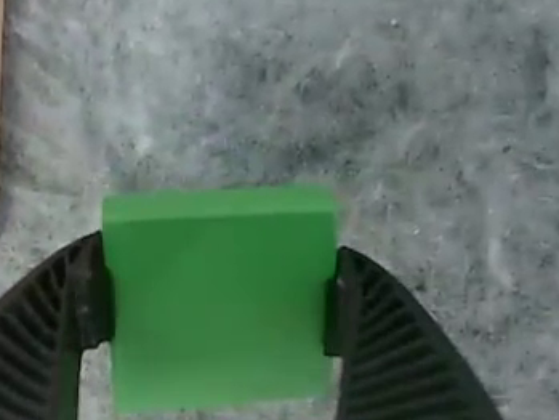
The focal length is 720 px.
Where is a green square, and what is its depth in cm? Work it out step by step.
Location: (221, 271)
Edges: (218, 191), (231, 404)
Size in the image = sqrt((231 - 218)^2 + (404 - 191)^2) = 213 px
Real size: about 4.0 cm
Depth = focal length * real size / size in the image = 720 * 4.0 / 213 = 13.5 cm
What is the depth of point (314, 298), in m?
0.127
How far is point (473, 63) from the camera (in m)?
0.156
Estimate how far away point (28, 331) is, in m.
0.104
